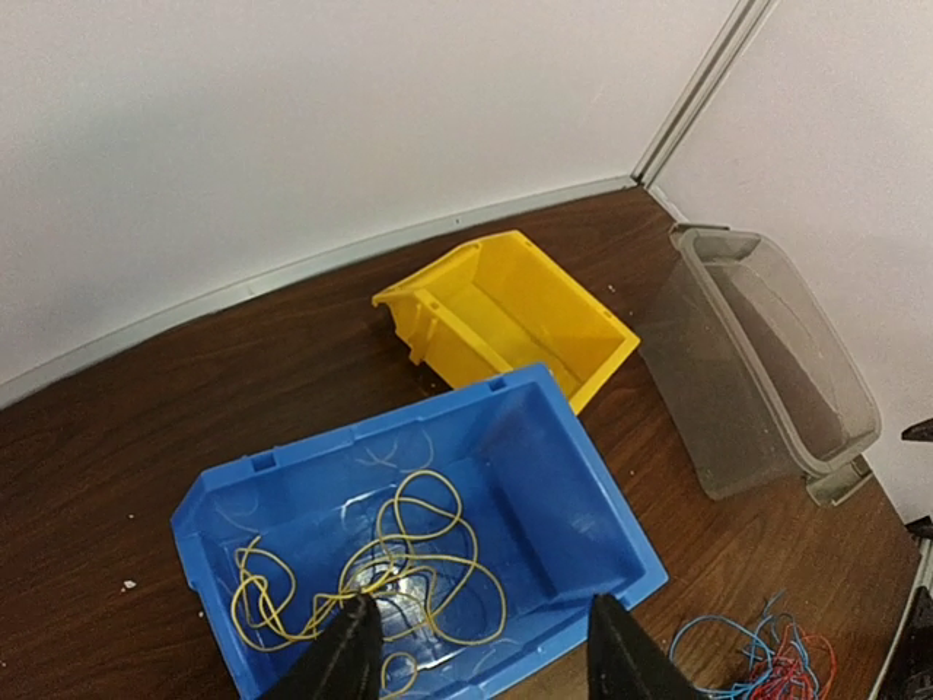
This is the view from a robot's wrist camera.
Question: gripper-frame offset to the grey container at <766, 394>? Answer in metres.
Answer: right: 0.212, down: 0.067, forward: 0.226

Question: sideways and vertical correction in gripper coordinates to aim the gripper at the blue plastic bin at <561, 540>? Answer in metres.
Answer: right: 0.052, down: 0.145

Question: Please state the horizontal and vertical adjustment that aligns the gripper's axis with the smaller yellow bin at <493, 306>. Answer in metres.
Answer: right: 0.009, down: 0.052

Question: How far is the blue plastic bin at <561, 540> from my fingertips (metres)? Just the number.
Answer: 0.229

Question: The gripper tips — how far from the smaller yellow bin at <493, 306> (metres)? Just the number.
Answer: 0.379

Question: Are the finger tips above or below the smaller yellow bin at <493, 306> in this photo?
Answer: Below

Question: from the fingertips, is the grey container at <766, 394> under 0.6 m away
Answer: Yep

